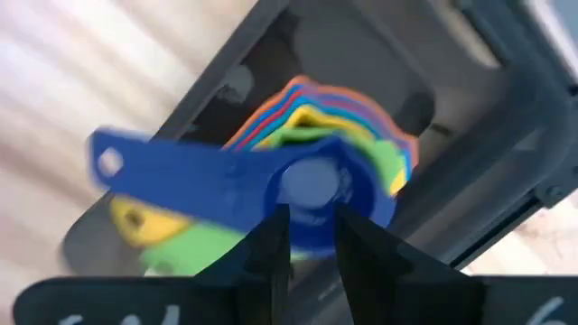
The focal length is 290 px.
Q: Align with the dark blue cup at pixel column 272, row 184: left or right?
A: left
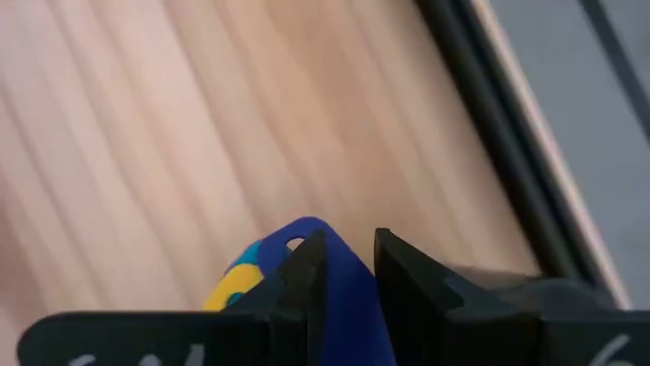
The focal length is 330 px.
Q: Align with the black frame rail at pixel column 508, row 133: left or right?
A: right
